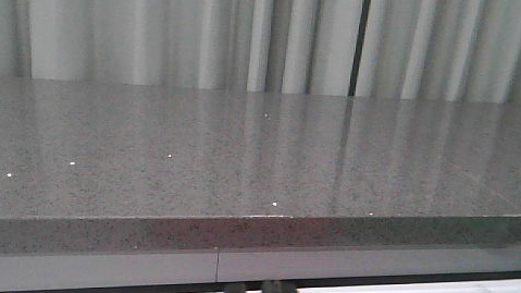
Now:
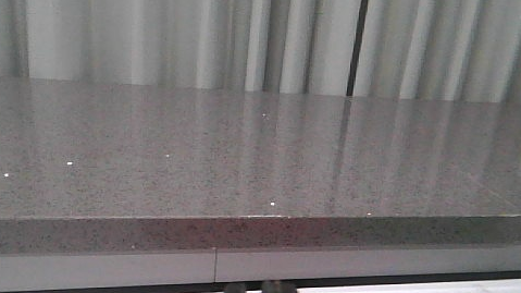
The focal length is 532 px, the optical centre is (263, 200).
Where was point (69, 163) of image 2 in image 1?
[71, 163]
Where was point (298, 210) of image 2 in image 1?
[300, 210]
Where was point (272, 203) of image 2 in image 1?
[274, 203]
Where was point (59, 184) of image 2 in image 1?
[61, 184]
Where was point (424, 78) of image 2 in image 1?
[426, 79]
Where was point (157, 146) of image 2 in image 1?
[159, 146]
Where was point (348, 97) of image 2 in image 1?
[350, 97]
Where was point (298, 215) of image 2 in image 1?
[300, 215]
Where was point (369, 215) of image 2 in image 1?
[371, 215]
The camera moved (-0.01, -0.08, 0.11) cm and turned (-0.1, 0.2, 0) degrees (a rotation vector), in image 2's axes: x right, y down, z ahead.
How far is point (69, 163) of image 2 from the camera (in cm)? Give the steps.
In image 1: (71, 163)
Lens distortion: small
With the camera's turn undone = (71, 163) rotated by (0.1, -0.2, 0) degrees = (69, 162)
Disparity in y = 162 - 163 = -1 px, too small to triangulate
Depth by eye ≈ 66.6 cm
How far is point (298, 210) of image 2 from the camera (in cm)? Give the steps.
In image 1: (300, 210)
Lens distortion: small
With the camera's turn undone = (300, 210) rotated by (0.1, -0.2, 0) degrees = (298, 209)
Disparity in y = 209 - 210 = -1 px, too small to triangulate
Depth by eye ≈ 59.5 cm
